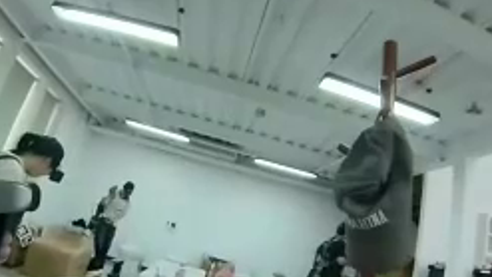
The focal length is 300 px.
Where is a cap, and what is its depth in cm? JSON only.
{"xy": [373, 178], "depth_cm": 46.8}
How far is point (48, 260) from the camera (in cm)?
325.8
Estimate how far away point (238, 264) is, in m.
4.883
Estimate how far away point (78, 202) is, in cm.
470.3
